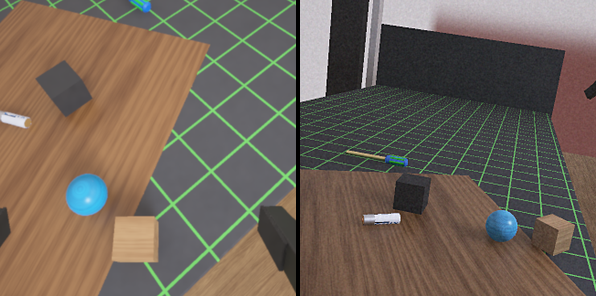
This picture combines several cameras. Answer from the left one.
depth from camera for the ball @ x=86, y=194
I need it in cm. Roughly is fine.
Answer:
Around 29 cm.
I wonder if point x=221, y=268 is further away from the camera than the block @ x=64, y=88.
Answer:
Yes.
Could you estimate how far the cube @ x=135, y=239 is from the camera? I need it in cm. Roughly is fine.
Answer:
Around 27 cm.
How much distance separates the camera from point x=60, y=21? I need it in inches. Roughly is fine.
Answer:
Around 18 in.
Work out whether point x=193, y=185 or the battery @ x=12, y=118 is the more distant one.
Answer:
The battery @ x=12, y=118.
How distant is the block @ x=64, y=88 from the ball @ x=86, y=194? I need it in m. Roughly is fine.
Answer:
Around 0.14 m.
